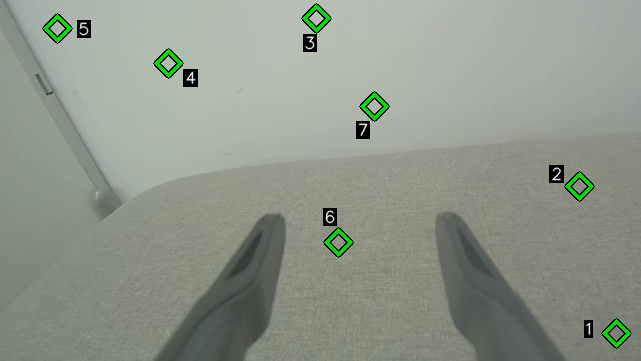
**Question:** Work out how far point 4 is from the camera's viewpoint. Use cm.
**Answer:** Around 65.8cm.

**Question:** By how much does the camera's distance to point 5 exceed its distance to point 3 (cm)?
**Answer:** Around 10.8cm.

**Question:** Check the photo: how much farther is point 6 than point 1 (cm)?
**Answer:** Around 12.1cm.

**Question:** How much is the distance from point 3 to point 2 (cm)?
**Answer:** Around 42.2cm.

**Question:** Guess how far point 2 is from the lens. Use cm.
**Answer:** Around 29.0cm.

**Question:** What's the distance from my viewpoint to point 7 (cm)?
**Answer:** Around 60.6cm.

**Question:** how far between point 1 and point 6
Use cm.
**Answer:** Around 18.8cm.

